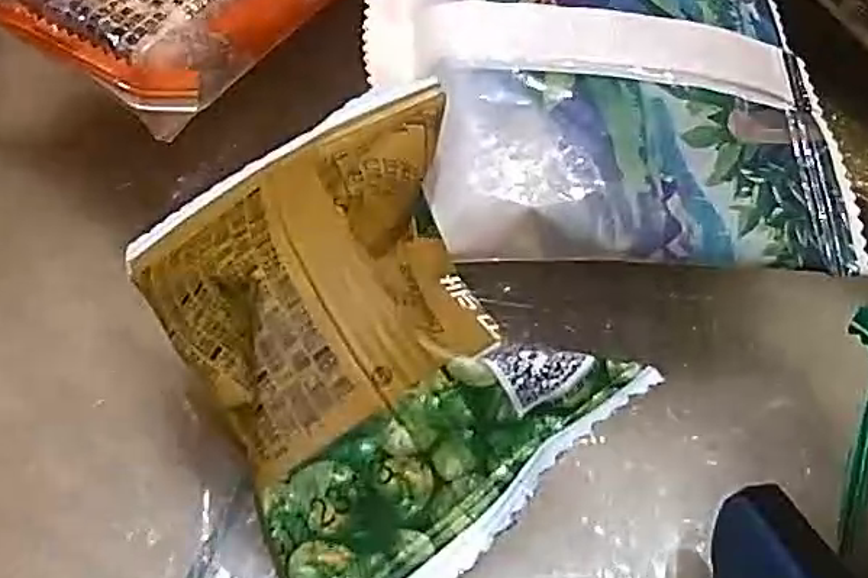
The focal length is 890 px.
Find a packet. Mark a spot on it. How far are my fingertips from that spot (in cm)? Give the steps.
Where the fingertips would meet: at (334, 466), depth ≈ 13.1 cm
Packet: at (312, 296), depth ≈ 10.3 cm
Ahead = object depth - fingertip depth = 10.3 - 13.1 = -2.8 cm
Right of the fingertips ≈ -0.3 cm
Down from the fingertips ≈ -2.8 cm
Distance = sqrt(ahead^2 + right^2 + down^2) = sqrt((-2.8)^2 + (-0.3)^2 + (-2.8)^2) = 4.0 cm
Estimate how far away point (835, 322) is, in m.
0.166
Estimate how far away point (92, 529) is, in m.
0.144
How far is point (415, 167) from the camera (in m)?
0.118
